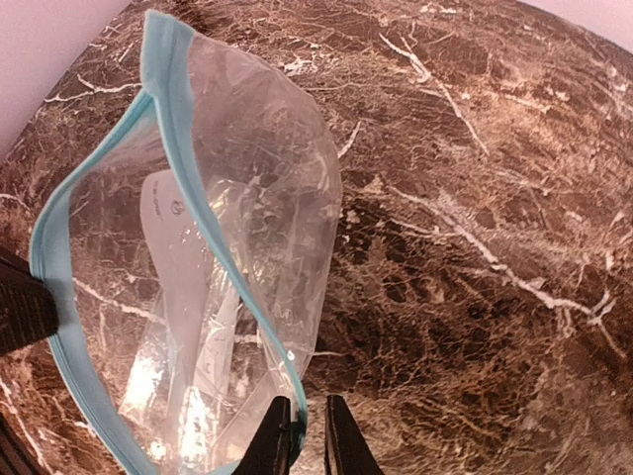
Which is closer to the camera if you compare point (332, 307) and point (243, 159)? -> Point (332, 307).
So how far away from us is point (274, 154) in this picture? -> Close to 260 mm.
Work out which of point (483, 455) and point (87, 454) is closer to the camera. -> Point (483, 455) sits closer.
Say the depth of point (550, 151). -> It's roughly 227 mm from the lens.
